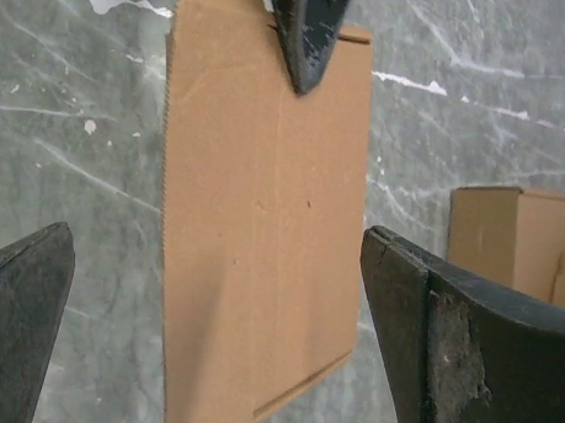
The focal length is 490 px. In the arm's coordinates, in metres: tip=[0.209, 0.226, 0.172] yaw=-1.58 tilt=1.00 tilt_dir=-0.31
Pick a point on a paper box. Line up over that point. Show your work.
Paper box: pixel (510, 236)
Spot straight below the gripper: (195, 224)
Error right in the picture ≈ 0.290 m
Error up in the picture ≈ -0.018 m
Picture right, in the arm's axes = (cos(yaw), sin(yaw)) = (cos(-1.58), sin(-1.58)) = (-0.009, -1.000)
Picture up, in the arm's axes = (-sin(yaw), cos(yaw)) = (1.000, -0.009)
Move = error right × picture right + error up × picture up = 0.290 × (-0.009, -1.000) + (-0.018) × (1.000, -0.009) = (-0.021, -0.290) m
Goal = tip + move = (0.209, 0.226) + (-0.021, -0.290) = (0.188, -0.064) m
Distance to move = √((-0.021)² + (-0.290)²) = 0.291 m
Lined up to begin with (within 0.02 m)? 0.291 ≥ 0.02, so no
